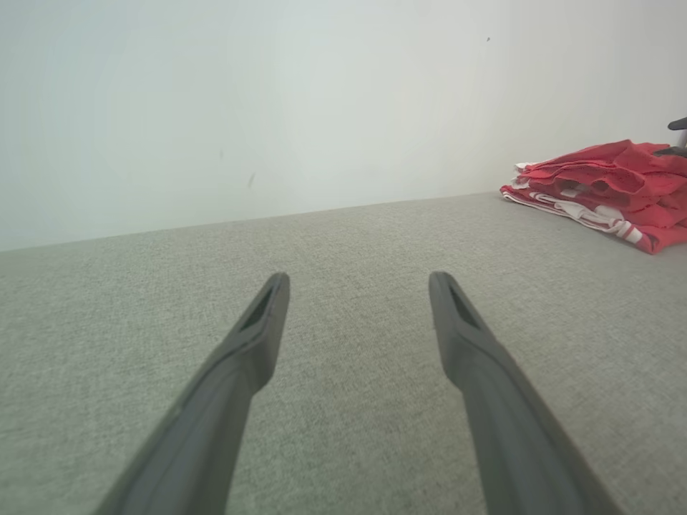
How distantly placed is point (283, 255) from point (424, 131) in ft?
1.41

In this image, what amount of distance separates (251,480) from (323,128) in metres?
0.47

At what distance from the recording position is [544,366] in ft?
0.53

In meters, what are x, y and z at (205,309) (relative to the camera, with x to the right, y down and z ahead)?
(-0.074, 0.028, 0.186)

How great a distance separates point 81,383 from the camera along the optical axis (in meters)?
0.14

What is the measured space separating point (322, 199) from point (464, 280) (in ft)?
1.16

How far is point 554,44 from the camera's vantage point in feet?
2.05

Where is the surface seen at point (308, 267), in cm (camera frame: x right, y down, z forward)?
(-2.3, 0.7, 23.5)

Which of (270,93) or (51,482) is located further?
(270,93)

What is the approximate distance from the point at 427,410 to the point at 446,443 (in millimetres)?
15

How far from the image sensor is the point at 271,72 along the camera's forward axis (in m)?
0.44

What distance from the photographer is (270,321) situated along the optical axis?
84mm

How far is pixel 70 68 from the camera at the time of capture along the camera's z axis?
35.2cm

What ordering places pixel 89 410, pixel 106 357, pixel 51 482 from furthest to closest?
pixel 106 357 > pixel 89 410 > pixel 51 482

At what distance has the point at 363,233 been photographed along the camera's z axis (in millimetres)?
299

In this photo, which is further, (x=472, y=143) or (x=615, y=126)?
(x=615, y=126)

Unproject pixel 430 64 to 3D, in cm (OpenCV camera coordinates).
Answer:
(13.5, -29.9, 53.6)

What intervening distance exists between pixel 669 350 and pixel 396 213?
0.806 feet

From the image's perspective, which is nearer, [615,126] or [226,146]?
[226,146]

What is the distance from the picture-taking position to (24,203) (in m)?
0.37

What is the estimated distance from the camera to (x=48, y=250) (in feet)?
0.82

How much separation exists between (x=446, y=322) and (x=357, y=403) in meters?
0.07

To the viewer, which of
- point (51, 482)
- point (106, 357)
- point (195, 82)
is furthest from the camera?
point (195, 82)
